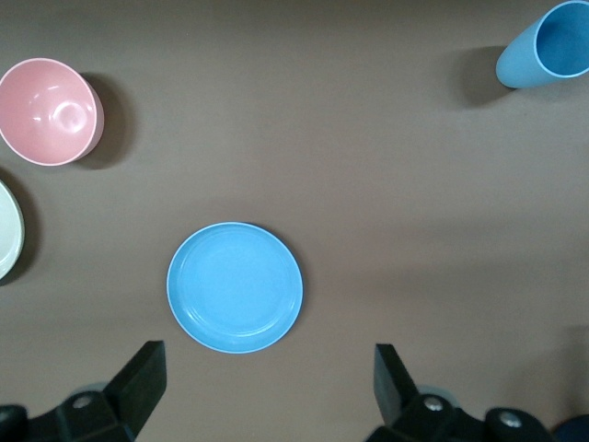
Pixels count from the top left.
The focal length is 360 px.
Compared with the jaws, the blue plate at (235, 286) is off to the left.
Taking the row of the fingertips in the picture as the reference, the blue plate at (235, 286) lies above it.
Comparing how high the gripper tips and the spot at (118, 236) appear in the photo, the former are lower.
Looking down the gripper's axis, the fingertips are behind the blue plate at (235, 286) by 0.37 m.
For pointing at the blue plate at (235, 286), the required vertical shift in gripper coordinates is down.
